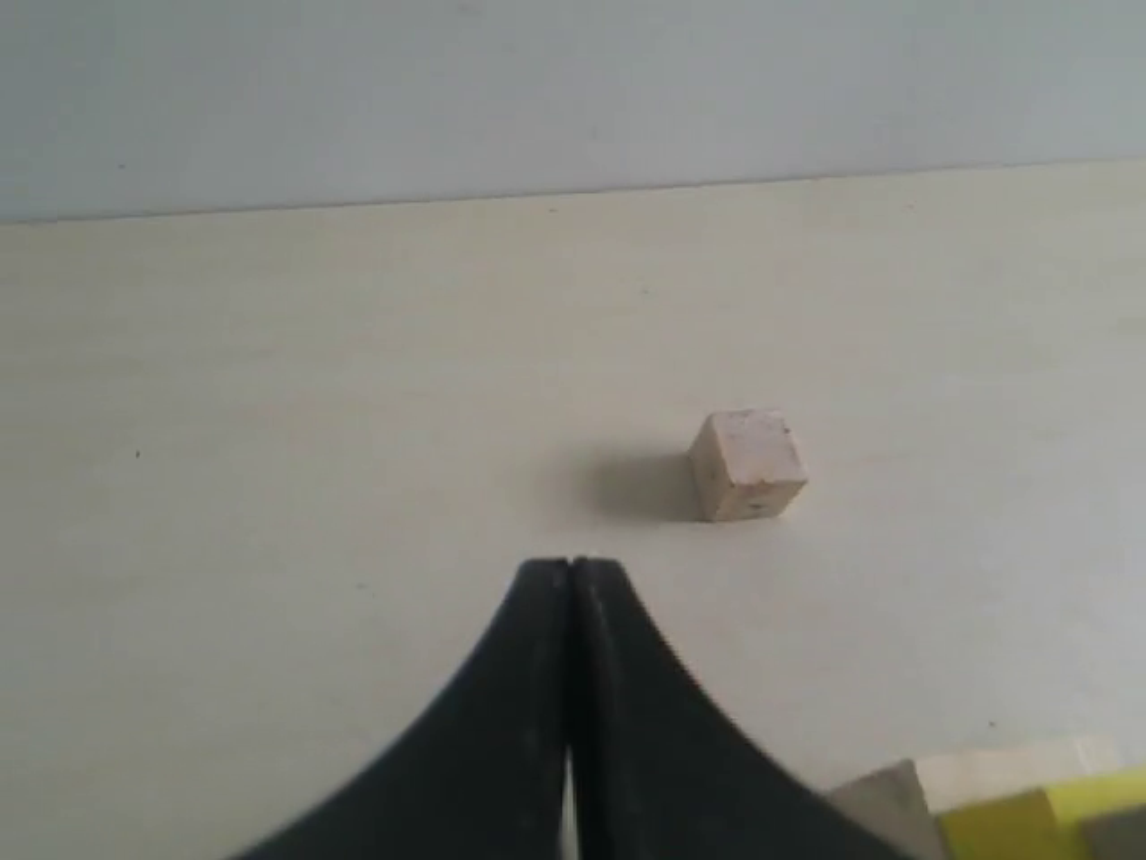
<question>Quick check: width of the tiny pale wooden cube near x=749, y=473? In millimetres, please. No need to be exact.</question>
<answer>50 mm</answer>
